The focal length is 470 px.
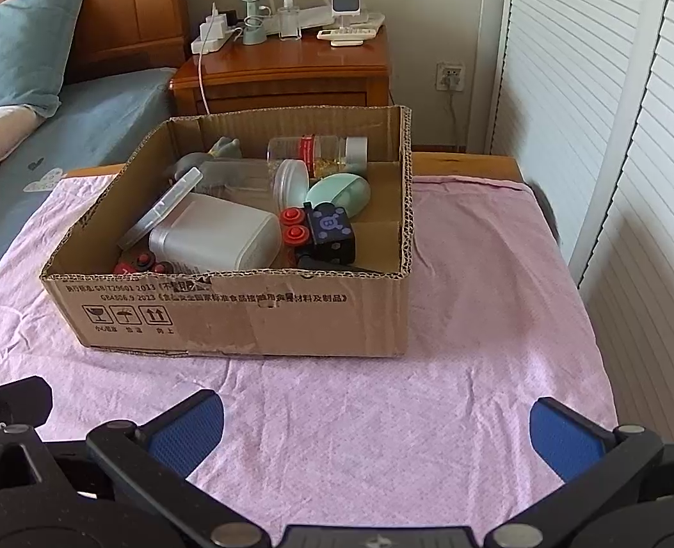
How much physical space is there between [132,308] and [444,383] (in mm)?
210

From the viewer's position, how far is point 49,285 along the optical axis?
287 mm

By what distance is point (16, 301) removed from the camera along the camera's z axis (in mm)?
382

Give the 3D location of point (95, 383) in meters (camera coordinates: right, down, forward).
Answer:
(-0.180, 0.079, 0.314)

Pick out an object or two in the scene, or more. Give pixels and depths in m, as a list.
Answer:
- pink cloth (395, 411): 0.286 m
- cardboard box (241, 315): 0.290 m
- white plastic tub (216, 235): 0.335 m
- mint oval case (338, 194): 0.393 m

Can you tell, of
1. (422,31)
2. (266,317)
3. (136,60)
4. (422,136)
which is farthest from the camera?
(422,136)

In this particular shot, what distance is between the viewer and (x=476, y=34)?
1210 millimetres

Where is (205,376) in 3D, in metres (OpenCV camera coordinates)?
(-0.091, 0.069, 0.312)

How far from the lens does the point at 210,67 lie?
0.970 meters

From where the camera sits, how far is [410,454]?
10.39 inches

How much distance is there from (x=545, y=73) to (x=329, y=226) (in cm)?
81.3

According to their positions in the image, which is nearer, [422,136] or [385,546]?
[385,546]

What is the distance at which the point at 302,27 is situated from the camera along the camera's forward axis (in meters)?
1.090

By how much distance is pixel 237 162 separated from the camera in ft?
1.294

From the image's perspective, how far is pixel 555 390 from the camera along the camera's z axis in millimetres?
276

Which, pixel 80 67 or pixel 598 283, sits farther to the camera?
pixel 80 67

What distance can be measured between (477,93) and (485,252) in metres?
1.108

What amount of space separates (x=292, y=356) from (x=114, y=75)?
3.579 feet
